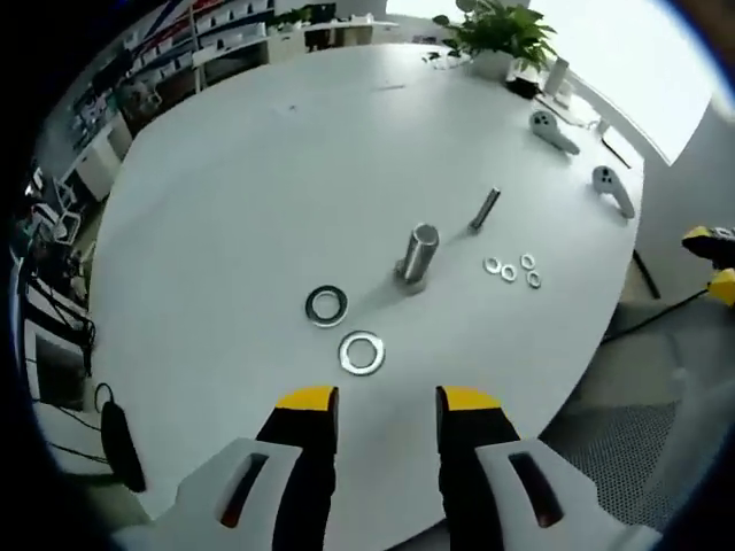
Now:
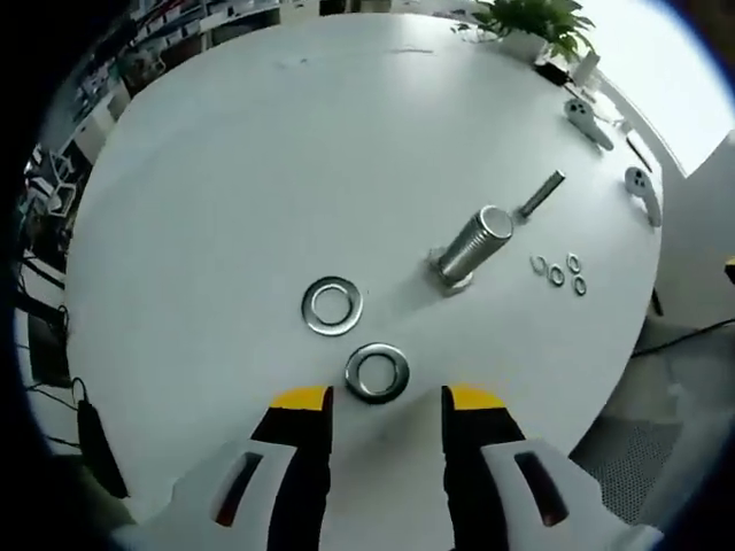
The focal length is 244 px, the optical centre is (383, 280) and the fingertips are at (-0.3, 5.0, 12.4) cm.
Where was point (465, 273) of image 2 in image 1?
[420, 275]
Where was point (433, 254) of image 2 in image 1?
[399, 264]
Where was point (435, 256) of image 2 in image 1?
[401, 265]
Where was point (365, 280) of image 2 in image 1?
[350, 286]
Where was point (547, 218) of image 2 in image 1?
[504, 225]
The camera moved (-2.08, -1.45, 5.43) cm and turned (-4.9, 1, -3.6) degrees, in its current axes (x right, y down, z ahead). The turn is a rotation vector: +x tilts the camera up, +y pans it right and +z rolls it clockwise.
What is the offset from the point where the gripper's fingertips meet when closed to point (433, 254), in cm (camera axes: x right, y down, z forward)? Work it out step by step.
Match in image 1: (399, 264)
Lens distortion: small
Without the rotation = (399, 264) rotated by (4.9, -1, 3.6) degrees = (396, 244)
Shift in x = 396 - 433 = -37 px
Pixels from centre = 396 - 383 = 13 px
Depth = (focal length * move right - pixels from centre * move ahead) / shift = (244 * (-2.08) - 13 * 5.43) / (-37) = (-507.52 - 70.59) / (-37) = -578.11 / (-37) = 15.6 cm
Right of the camera = (x - centre x) * depth / focal length = (433 - 383) * 15.6 / 244 = 3.2 cm
Down from the camera = (y - centre y) * depth / focal length = (254 - 280) * 15.6 / 244 = -1.7 cm
Offset = (right, down, depth) - fingertips = (3.2, -1.7, 15.6) - (-0.3, 5.0, 12.4) = (3.5, -6.7, 3.2) cm
Between the fingers? no
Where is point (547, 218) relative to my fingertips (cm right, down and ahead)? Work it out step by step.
Match in image 1: (504, 225)
Lens distortion: too large to triangulate
Depth by eye ≈ 18.8 cm
Right of the camera ≈ 15.6 cm
Down from the camera ≈ -5.9 cm
Offset = (right, down, depth) - fingertips = (15.6, -5.9, 18.8) - (-0.3, 5.0, 12.4) = (15.9, -10.9, 6.4) cm
Between the fingers? no
